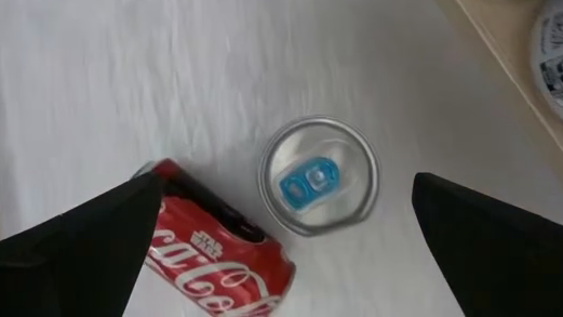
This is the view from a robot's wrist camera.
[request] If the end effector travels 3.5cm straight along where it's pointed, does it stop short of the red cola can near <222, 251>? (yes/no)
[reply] yes
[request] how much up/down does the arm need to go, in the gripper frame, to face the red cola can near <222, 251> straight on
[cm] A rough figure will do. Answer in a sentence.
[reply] According to the wrist camera, the red cola can near <222, 251> sits relative to the claw's center line at 9cm down.
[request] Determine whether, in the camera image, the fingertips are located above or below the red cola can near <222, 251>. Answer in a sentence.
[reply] In the camera image, the fingertips are above the red cola can near <222, 251>.
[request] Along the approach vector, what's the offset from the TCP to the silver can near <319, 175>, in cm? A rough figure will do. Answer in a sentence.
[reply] Ignoring sideways offset, the silver can near <319, 175> is ahead of the fingertips along the gripper's axis by 3cm.
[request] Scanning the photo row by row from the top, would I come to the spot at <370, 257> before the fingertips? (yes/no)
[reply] No.
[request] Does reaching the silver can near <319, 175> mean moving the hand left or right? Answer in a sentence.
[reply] The lateral correction needed for the silver can near <319, 175> is to the right.
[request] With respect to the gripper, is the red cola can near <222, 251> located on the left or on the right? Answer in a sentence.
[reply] Relative to the gripper, the red cola can near <222, 251> is on the left.
